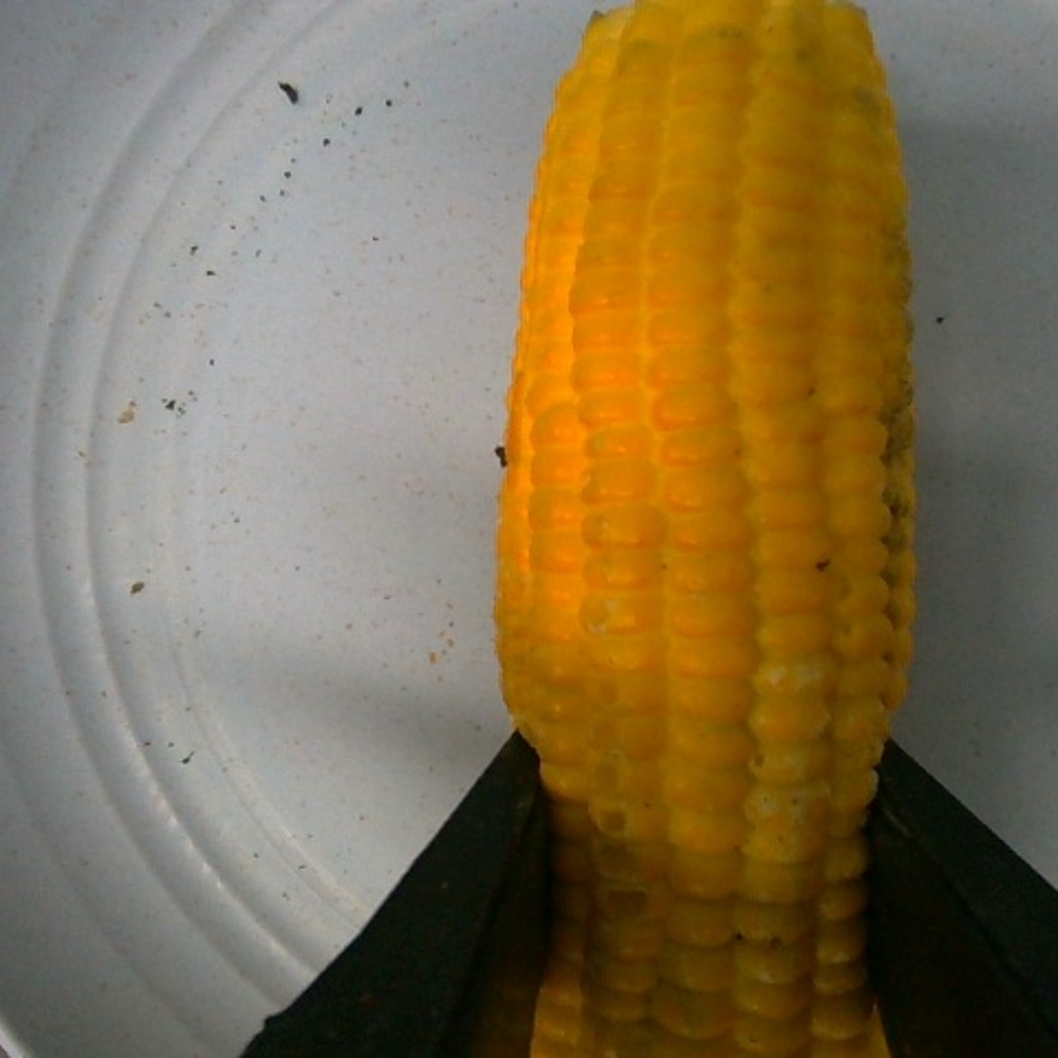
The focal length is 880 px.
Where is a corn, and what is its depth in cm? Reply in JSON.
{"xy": [704, 538], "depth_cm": 7.7}
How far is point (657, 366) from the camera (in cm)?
7.7
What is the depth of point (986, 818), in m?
0.121
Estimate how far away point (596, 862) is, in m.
0.082
